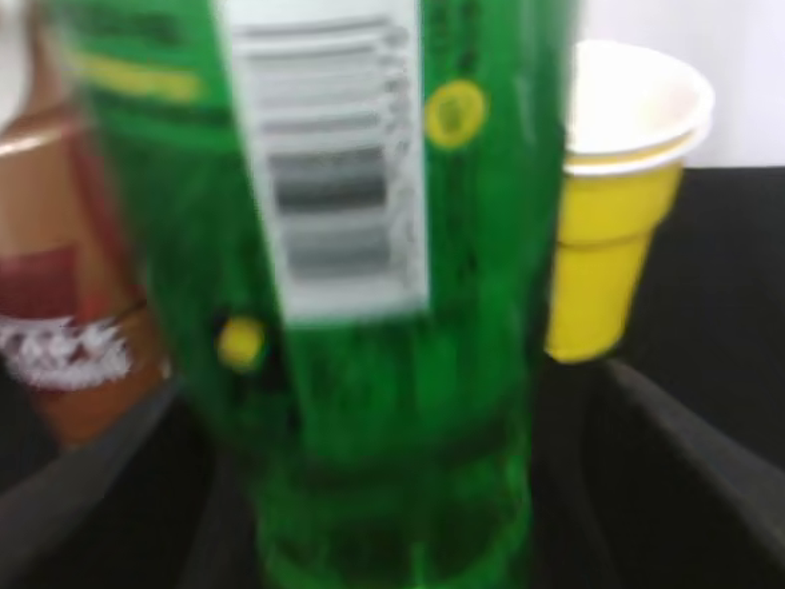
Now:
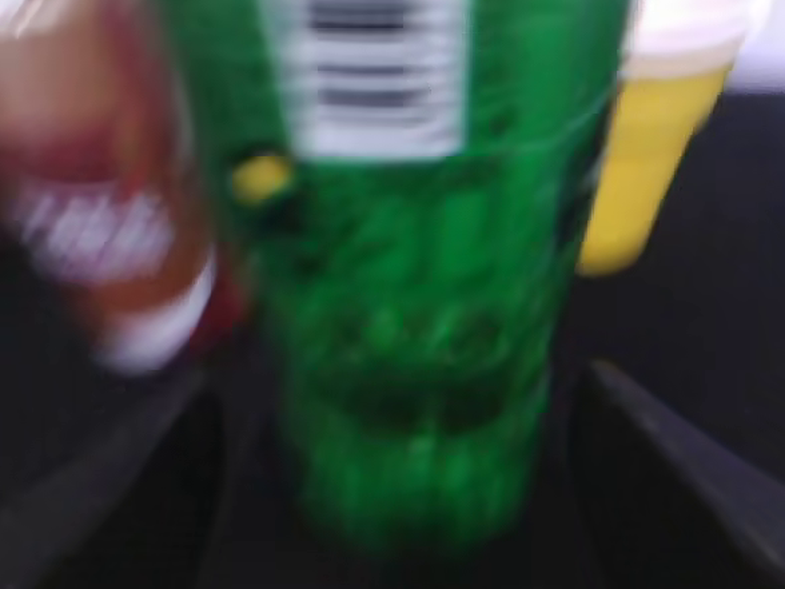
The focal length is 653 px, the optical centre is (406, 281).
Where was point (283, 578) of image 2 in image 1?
out of view
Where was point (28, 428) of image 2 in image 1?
out of view
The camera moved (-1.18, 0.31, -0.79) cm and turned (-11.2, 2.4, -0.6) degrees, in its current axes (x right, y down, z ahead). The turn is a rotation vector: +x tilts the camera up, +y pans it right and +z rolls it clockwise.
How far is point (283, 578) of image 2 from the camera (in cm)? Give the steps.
Same point in image 1: out of view, so can't triangulate
Depth ≈ 10.3 cm
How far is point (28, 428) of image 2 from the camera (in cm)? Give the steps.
Same point in image 1: out of view, so can't triangulate
Depth ≈ 12.2 cm
